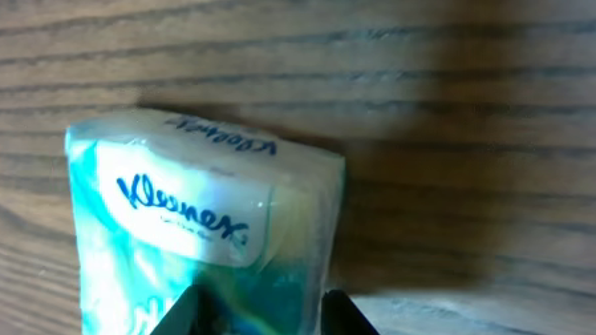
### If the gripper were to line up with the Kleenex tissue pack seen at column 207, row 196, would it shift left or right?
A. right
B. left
B.

